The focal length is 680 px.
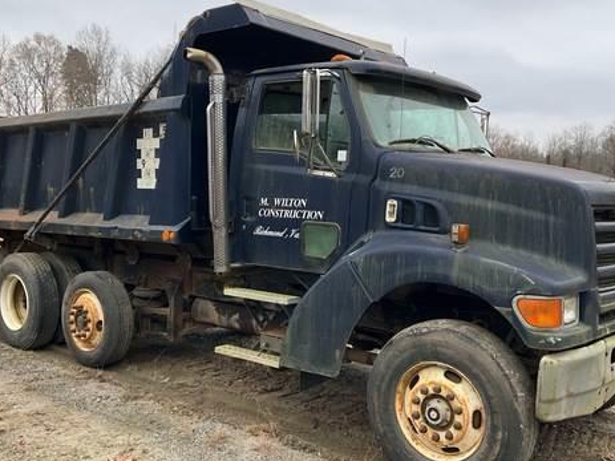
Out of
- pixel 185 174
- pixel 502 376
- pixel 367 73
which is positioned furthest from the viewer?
pixel 185 174

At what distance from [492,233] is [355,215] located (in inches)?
40.5

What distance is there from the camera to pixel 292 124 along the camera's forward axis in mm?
5271

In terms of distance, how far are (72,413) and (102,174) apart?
2.37m

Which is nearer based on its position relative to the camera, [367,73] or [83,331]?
[367,73]

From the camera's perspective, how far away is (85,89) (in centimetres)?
5291

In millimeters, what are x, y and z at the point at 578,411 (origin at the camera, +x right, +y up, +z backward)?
(1573, -1048, -3943)

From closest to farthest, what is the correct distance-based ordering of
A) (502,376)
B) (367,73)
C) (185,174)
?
(502,376) < (367,73) < (185,174)

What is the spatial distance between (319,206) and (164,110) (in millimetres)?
1815

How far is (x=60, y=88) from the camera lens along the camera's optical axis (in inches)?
2276

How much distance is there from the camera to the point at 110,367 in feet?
21.9

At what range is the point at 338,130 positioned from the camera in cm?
489

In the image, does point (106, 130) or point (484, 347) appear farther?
point (106, 130)

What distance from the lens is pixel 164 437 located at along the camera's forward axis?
4.89 m

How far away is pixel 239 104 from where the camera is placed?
5.67m

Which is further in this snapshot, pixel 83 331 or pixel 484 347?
pixel 83 331

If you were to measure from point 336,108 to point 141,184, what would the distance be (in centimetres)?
225

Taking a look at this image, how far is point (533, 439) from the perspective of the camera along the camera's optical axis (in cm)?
391

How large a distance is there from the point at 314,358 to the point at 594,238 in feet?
6.58

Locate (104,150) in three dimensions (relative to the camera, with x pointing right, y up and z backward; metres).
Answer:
(-1.97, 0.77, -6.56)

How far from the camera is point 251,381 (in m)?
6.31

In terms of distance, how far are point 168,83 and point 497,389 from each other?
3854 millimetres

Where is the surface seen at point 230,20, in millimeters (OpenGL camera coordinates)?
(-629, 1715, -5515)
